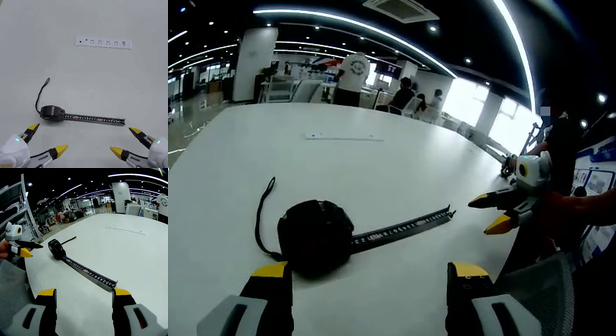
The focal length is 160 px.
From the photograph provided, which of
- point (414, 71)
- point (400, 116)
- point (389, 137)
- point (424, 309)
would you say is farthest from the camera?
point (414, 71)

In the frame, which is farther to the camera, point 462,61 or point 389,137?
point 462,61

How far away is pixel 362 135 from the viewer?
24.71 inches

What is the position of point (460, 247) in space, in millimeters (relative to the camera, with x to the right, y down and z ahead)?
(140, 154, 280)

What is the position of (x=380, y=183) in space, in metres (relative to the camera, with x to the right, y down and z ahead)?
(-0.026, 0.036, 0.380)

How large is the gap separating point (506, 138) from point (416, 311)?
18.768 ft

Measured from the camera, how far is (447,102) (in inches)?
229.67

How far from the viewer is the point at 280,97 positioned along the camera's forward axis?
2225mm

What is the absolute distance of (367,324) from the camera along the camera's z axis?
0.12 meters

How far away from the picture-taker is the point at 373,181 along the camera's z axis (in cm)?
37.6

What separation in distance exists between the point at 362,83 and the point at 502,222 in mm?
3213

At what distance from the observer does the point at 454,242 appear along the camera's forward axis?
289 millimetres

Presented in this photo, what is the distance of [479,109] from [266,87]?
19.837ft

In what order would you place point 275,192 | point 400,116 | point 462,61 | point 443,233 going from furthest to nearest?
point 462,61 → point 400,116 → point 443,233 → point 275,192

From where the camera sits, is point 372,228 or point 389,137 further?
point 389,137

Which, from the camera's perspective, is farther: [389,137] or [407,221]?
[389,137]

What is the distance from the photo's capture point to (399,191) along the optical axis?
0.38 metres

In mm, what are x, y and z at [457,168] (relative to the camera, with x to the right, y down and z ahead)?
(292, -5, 695)

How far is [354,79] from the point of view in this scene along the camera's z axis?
266.9 cm

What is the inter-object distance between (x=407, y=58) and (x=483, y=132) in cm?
407.6

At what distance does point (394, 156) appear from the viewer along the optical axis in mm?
546

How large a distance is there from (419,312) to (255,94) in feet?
18.32

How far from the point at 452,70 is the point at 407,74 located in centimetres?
181.7
